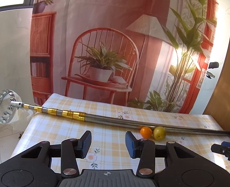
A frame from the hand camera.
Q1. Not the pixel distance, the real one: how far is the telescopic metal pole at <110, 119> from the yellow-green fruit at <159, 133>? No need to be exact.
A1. 17 cm

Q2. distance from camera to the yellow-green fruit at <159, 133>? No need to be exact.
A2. 38 cm

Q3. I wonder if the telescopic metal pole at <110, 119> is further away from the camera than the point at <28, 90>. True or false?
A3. false

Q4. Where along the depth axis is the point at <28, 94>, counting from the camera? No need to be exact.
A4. 102 cm

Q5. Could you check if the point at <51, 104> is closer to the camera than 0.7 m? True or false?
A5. true

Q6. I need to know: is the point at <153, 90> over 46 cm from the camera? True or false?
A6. true

